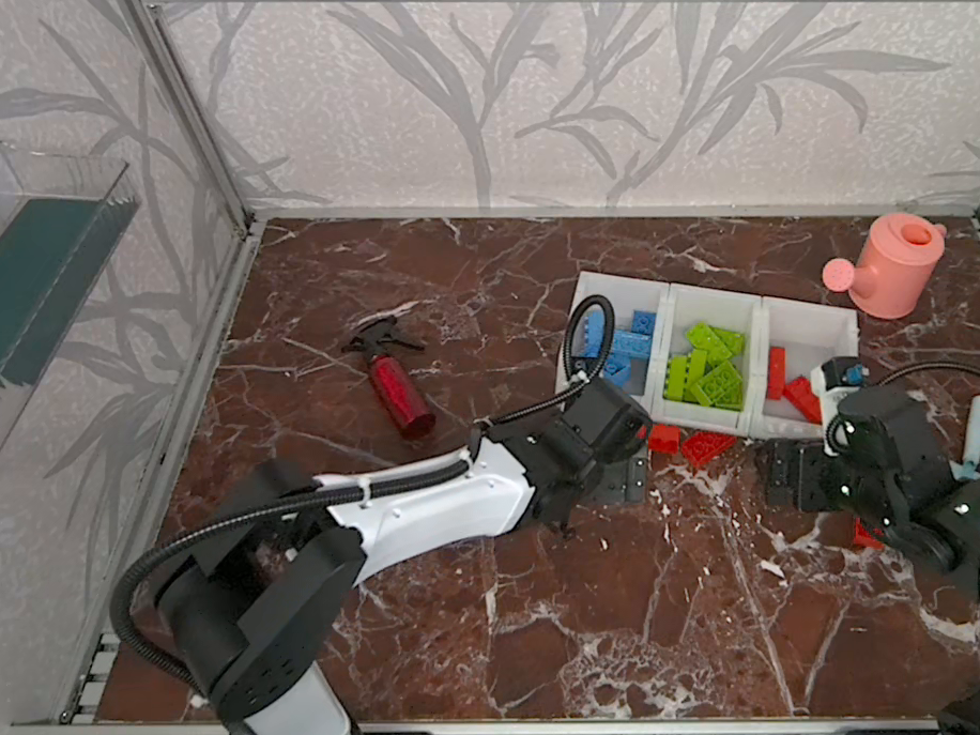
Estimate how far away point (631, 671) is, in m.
0.813
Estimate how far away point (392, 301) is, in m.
1.130
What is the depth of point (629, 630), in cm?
83.8
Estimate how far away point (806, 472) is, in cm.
74.5
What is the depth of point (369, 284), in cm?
114.8
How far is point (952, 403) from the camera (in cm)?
101.5
